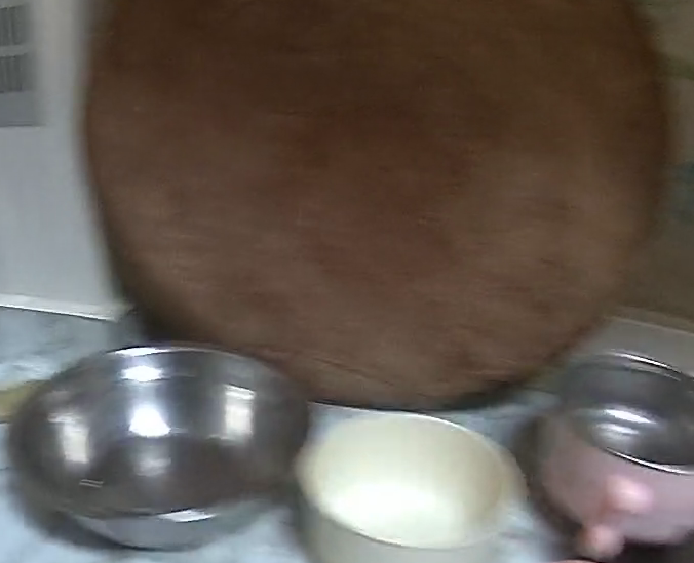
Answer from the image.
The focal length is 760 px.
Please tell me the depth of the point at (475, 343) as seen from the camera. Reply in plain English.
The distance between the lens and the point at (475, 343) is 53.6cm.
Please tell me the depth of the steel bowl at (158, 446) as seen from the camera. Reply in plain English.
The distance between the lens and the steel bowl at (158, 446) is 50.8cm.
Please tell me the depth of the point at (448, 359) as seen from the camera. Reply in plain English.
The distance between the lens and the point at (448, 359) is 54.4cm.
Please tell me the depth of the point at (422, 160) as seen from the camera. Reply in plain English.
The distance between the lens and the point at (422, 160) is 48.6cm.
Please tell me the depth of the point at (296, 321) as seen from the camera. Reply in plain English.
The distance between the lens and the point at (296, 321) is 55.0cm.
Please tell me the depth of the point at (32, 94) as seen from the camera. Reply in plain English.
The distance between the lens and the point at (32, 94) is 53.0cm.
